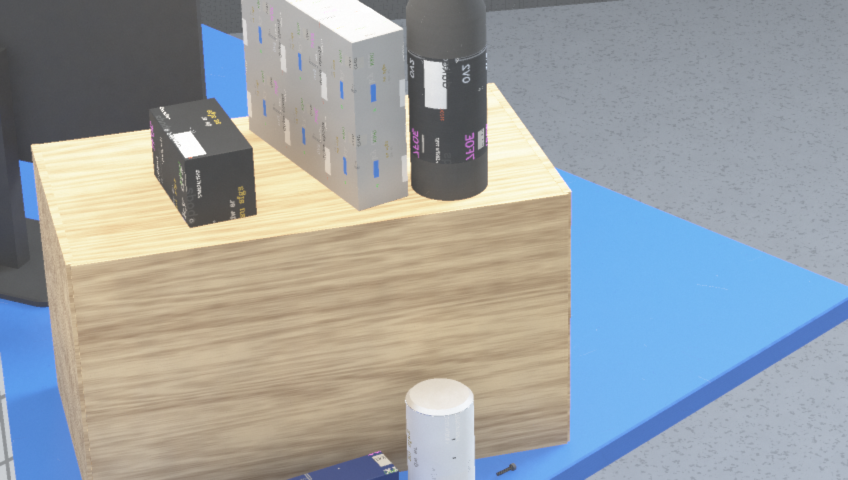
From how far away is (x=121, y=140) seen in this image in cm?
250.2

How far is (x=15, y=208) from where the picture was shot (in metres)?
2.82

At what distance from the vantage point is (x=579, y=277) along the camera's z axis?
9.243 ft

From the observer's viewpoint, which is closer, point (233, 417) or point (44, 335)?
point (233, 417)

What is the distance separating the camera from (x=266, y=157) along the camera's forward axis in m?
2.46

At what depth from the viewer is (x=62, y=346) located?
247.1 centimetres

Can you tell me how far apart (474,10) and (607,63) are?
2998 millimetres

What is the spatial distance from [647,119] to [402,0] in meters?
0.75

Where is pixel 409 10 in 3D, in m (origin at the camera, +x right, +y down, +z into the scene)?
(-0.014, -0.216, 2.299)

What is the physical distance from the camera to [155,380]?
2.35 m

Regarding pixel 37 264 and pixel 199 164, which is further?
pixel 37 264

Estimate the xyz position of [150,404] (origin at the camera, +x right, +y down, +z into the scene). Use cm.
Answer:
(-26.4, 15.9, 235.7)

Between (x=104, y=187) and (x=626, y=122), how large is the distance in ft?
8.85

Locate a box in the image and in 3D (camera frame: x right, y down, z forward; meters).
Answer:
(203,162), at (-0.208, -0.073, 2.301)

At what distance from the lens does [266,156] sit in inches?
96.89

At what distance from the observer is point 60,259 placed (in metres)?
2.33

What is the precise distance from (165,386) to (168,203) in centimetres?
17.8
